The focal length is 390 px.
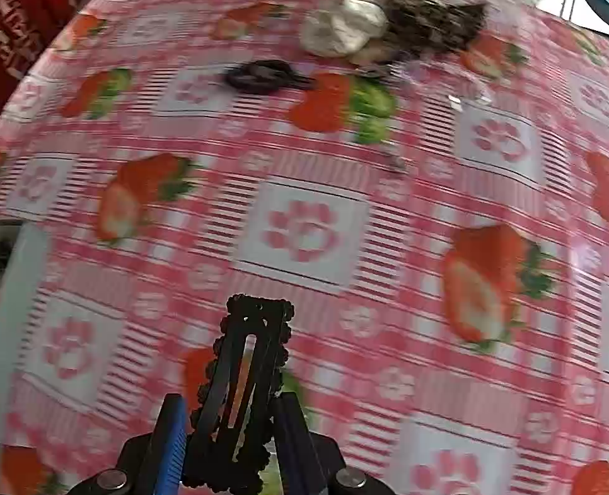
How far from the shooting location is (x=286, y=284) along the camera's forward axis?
23.3 cm

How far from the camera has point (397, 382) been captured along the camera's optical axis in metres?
0.202

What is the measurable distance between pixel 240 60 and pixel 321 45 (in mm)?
80

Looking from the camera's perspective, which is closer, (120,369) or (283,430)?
(283,430)

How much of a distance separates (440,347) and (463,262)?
0.056 m

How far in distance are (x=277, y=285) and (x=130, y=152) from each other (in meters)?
0.178

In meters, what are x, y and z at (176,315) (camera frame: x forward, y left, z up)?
(0.229, 0.079, -0.042)

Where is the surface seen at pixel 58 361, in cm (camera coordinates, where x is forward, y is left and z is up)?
(22.0, 16.8, -7.6)

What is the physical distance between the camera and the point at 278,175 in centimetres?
27.1

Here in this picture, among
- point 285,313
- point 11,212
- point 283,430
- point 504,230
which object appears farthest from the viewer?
point 11,212

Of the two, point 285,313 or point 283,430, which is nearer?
point 283,430

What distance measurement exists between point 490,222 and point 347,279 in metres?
0.108

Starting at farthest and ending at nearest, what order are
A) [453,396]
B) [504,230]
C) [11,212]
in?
[11,212]
[504,230]
[453,396]

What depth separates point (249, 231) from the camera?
0.252 metres

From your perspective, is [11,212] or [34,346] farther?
[11,212]

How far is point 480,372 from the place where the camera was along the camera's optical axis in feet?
0.654

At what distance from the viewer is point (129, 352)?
220 millimetres

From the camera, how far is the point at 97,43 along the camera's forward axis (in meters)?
0.411

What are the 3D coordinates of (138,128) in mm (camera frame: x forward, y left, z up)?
(312, 141, 111)

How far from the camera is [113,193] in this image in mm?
280

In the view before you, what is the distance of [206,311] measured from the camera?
229mm

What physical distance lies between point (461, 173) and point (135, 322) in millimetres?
246

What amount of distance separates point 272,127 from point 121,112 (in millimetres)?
154
